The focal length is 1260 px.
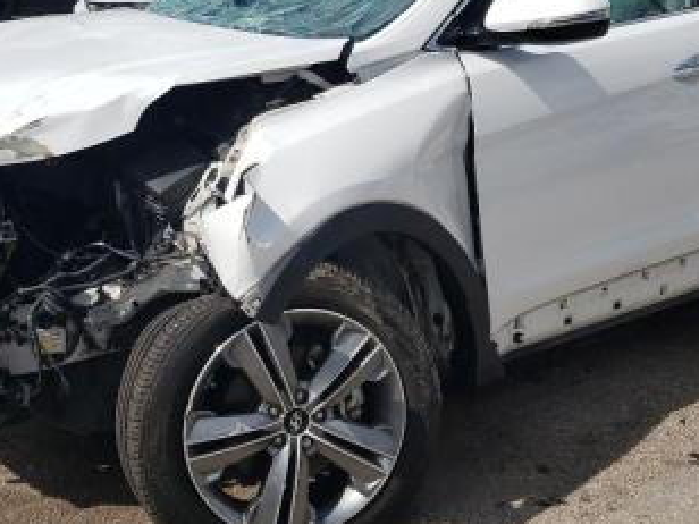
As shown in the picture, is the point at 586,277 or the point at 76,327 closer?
the point at 76,327

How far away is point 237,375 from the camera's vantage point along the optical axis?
10.8ft

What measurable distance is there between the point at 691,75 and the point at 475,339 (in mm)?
1145

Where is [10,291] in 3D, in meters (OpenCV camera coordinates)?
(-0.88, 0.08, 3.32)

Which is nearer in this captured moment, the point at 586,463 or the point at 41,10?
the point at 586,463

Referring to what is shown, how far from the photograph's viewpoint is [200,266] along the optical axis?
10.5 feet

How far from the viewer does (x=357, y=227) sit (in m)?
3.26

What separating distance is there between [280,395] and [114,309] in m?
0.47

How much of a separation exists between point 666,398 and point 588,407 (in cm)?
28

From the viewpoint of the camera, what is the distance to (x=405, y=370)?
338 centimetres

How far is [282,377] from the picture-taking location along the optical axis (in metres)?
3.25

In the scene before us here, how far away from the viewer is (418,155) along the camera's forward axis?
338 centimetres

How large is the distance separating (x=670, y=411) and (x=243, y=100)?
1.81 metres

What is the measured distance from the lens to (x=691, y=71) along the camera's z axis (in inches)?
156

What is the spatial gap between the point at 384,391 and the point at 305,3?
4.19 feet

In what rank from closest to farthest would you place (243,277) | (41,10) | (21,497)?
(243,277)
(21,497)
(41,10)

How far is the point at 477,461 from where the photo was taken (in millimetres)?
3929

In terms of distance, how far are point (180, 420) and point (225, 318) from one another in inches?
10.8

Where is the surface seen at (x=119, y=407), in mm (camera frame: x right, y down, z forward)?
(-573, 360, 3188)

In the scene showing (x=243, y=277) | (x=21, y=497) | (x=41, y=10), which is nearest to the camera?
(x=243, y=277)

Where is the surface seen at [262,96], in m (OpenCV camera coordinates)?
(-0.25, -0.47, 3.54)

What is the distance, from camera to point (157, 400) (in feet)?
10.2

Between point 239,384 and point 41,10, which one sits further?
point 41,10
